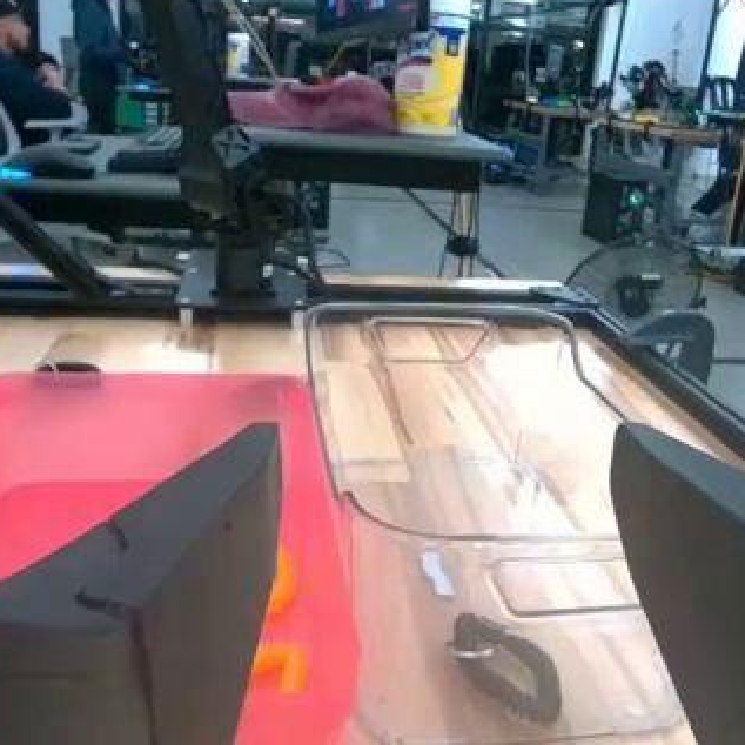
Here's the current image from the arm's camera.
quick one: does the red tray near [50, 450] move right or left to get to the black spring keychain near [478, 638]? right
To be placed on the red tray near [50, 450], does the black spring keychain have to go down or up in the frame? up
